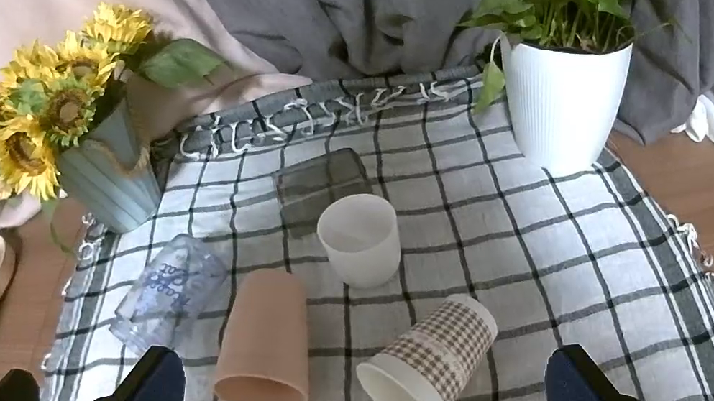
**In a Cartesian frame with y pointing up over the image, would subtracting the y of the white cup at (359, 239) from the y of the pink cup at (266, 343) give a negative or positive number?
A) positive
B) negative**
B

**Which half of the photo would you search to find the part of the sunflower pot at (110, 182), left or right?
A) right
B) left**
B

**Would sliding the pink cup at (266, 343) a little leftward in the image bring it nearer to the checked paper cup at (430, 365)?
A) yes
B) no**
B

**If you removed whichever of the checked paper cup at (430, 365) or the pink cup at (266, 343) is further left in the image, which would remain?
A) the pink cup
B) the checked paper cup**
B

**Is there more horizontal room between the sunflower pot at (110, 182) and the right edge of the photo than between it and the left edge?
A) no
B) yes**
B

